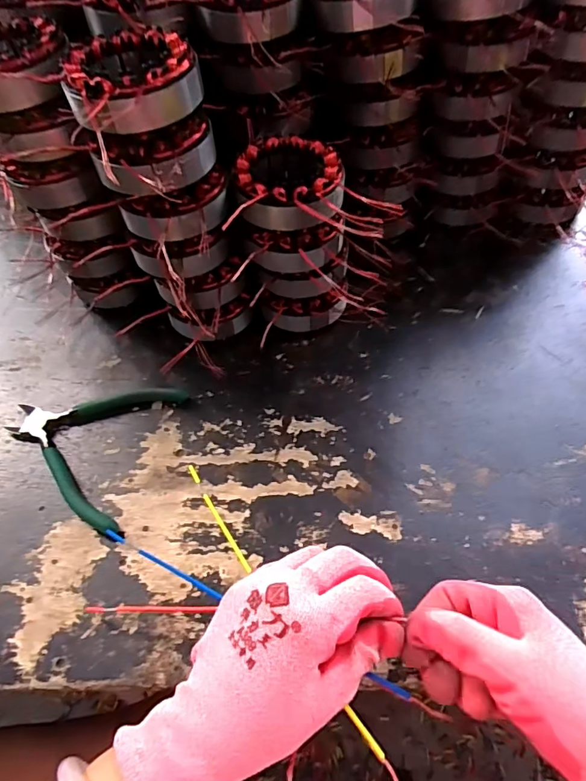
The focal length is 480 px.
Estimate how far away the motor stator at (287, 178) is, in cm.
38.3
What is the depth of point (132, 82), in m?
0.300
